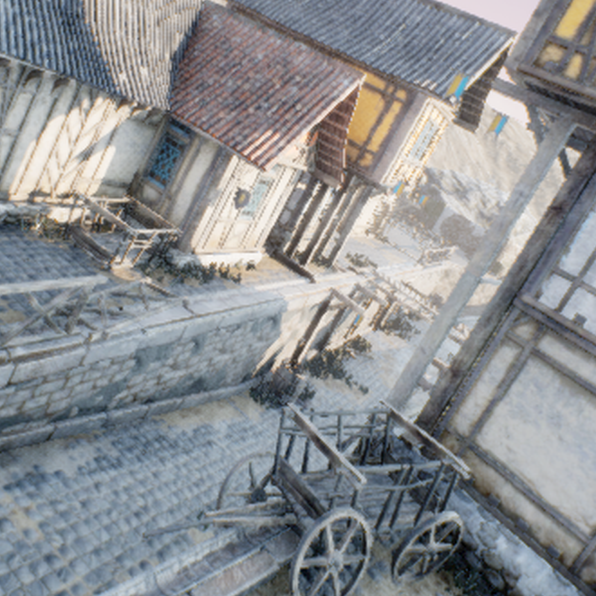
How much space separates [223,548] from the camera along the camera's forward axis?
24.1 ft

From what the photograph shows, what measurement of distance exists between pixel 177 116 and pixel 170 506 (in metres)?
8.56

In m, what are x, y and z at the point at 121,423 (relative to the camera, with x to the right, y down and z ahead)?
(-3.59, 2.44, 12.10)

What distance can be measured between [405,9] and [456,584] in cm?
1638

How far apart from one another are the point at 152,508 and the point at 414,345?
72.8ft

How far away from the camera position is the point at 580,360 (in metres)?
8.68

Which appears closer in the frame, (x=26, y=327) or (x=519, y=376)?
(x=26, y=327)

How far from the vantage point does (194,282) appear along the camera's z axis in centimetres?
1417

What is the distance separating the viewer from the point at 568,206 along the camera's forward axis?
8.85 metres

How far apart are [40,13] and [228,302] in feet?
23.9

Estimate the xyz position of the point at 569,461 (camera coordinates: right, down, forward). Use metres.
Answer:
(3.84, 2.22, 8.81)

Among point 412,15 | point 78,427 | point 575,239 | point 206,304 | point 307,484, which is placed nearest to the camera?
point 307,484

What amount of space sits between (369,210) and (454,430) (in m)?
22.5

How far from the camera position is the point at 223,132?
520 inches

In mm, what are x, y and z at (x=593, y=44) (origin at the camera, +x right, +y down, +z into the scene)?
(4166, -3611, 7852)

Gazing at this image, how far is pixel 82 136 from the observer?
12.4 metres

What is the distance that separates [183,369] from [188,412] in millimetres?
1574

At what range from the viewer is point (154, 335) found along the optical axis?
11023mm

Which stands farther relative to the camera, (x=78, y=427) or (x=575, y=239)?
(x=78, y=427)

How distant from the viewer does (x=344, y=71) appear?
556 inches

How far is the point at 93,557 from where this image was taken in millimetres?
8529

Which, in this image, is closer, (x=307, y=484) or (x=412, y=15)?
(x=307, y=484)

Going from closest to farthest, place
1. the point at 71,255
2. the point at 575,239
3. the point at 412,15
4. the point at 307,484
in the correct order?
1. the point at 307,484
2. the point at 575,239
3. the point at 71,255
4. the point at 412,15
